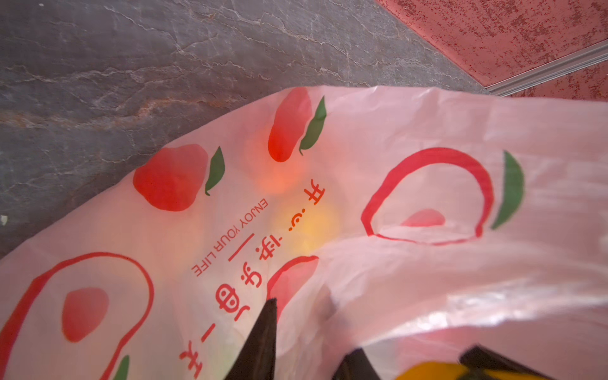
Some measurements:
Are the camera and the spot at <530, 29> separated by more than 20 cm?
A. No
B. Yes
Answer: B
